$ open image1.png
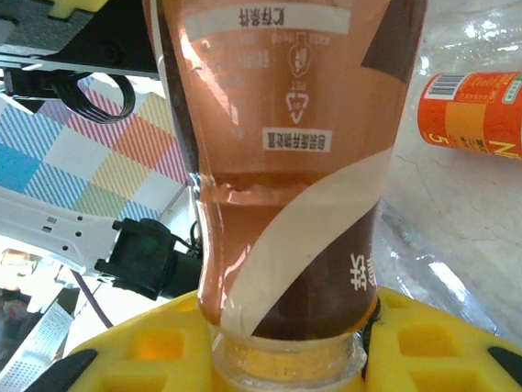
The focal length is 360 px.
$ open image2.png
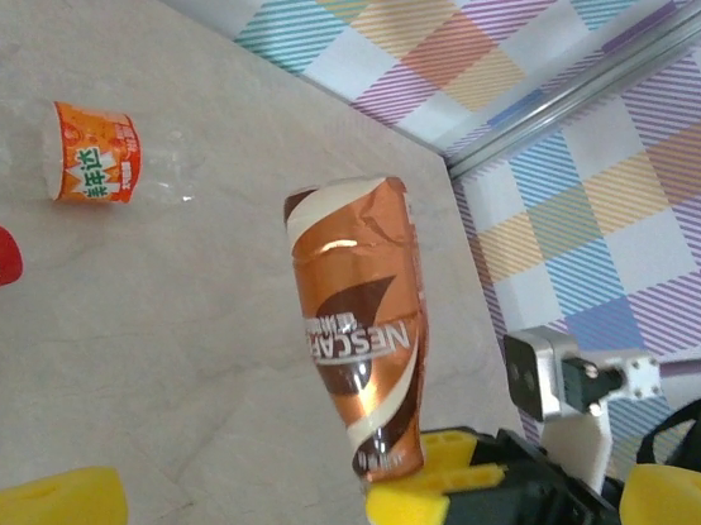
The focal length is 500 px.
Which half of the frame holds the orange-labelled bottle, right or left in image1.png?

right

